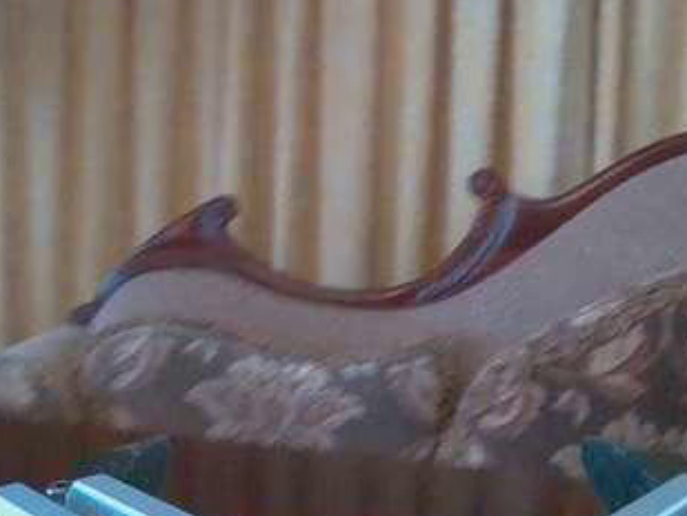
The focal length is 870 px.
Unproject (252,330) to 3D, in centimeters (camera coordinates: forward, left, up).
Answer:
(176.6, 18.4, -14.6)

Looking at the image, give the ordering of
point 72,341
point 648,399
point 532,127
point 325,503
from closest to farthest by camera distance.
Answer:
1. point 325,503
2. point 648,399
3. point 72,341
4. point 532,127

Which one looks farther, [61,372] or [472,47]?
[472,47]

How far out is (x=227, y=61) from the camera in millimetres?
2349

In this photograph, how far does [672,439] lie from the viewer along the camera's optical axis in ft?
4.619

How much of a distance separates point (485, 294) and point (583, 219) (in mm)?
242

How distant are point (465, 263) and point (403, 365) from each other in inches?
10.97

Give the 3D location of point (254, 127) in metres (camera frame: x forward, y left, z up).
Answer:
(2.358, 0.240, 0.353)

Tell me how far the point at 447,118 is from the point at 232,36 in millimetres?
622

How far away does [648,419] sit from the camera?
1.423 metres

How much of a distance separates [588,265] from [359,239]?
792 millimetres

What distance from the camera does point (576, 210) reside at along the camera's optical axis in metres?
1.724

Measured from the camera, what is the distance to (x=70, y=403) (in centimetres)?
158.9

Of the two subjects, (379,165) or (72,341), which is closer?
(72,341)

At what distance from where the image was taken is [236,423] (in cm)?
156.4

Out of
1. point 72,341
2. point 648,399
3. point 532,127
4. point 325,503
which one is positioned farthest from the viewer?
point 532,127

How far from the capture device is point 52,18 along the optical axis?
2.422 metres

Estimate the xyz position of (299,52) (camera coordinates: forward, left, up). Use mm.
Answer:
(2310, 117, 547)

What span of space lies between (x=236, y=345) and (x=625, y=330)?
0.707 metres

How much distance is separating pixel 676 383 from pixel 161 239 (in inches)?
42.17

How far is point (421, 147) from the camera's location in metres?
2.282

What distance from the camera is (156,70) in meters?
2.393

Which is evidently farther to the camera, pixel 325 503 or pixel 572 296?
pixel 572 296
